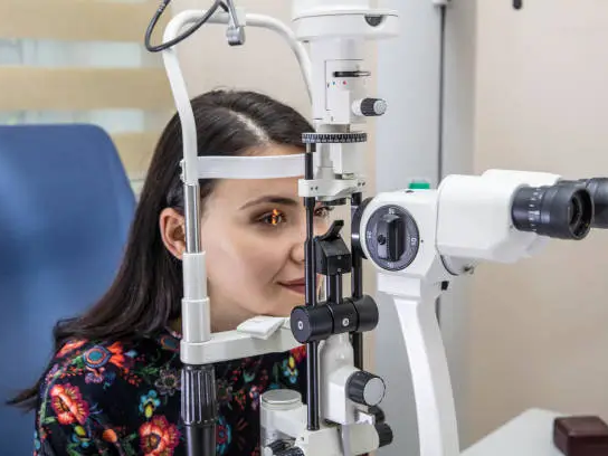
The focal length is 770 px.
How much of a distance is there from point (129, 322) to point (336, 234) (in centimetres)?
55

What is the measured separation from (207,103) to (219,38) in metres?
0.86

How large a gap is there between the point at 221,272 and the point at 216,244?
42mm

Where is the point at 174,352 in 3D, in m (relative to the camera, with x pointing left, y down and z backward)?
(0.20, 0.20, -1.22)

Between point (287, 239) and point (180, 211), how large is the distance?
183 millimetres

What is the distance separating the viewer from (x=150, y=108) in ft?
6.75

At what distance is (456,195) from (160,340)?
658 millimetres

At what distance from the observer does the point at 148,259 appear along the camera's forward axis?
1247mm

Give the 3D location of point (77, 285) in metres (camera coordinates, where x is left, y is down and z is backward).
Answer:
(0.46, 0.12, -1.58)

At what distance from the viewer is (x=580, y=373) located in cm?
179

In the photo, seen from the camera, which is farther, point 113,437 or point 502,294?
point 502,294

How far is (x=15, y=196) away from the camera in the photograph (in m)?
1.50

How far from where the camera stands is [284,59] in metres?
1.89

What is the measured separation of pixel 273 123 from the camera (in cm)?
121

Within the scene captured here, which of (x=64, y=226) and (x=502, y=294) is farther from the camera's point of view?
(x=502, y=294)

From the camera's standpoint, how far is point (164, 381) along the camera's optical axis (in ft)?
3.90

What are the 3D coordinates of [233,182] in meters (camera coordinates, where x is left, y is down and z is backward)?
(0.10, -0.07, -1.14)

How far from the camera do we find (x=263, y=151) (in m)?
1.18

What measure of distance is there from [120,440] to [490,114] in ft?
3.85

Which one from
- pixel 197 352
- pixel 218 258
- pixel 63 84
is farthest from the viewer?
pixel 63 84

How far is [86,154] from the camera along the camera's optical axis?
1.64 meters

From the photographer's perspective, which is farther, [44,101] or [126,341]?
[44,101]

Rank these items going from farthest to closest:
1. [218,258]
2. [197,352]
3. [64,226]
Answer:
[64,226], [218,258], [197,352]
